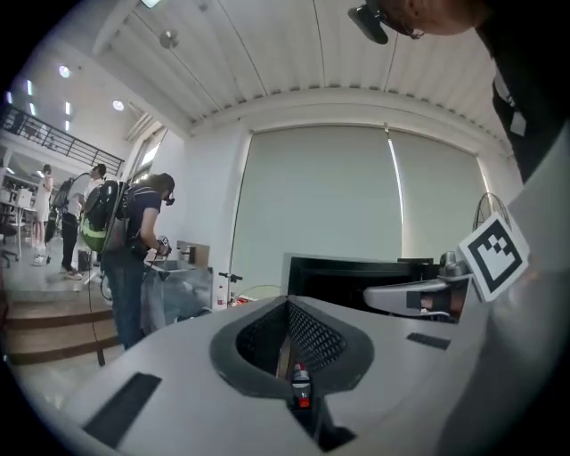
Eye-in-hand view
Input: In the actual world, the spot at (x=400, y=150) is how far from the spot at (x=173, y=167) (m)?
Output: 3.109 m
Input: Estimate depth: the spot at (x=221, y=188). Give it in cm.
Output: 133.1 cm
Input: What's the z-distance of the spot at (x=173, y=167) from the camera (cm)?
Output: 167.0 cm
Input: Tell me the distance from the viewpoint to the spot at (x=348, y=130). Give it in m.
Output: 1.257 m
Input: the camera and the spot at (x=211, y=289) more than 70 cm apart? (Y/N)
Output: Y
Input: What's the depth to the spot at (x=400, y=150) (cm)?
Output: 109.1 cm
